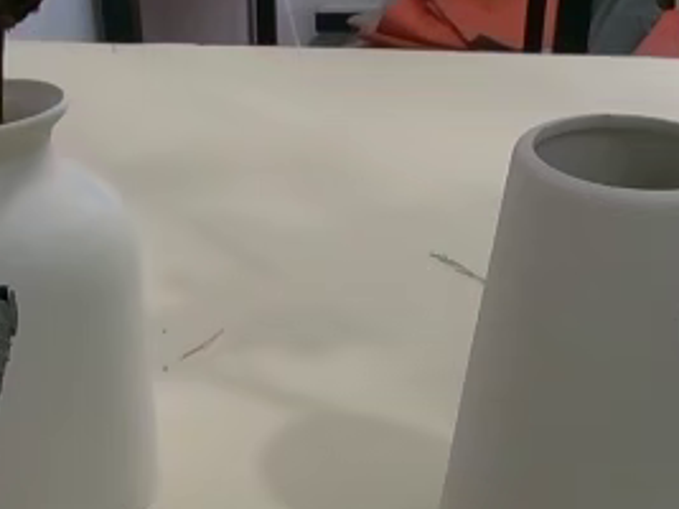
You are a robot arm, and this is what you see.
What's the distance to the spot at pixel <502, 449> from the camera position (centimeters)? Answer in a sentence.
The camera is 25.6 centimetres from the spot at pixel <502, 449>.
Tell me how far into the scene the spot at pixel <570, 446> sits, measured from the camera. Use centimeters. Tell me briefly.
24.3 centimetres or so.
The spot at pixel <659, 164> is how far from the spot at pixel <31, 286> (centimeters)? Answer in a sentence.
They're about 17.1 centimetres apart.
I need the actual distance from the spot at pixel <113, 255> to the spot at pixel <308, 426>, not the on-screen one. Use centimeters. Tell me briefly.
approx 12.4 centimetres
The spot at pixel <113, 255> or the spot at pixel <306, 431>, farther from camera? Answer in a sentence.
The spot at pixel <306, 431> is further away.
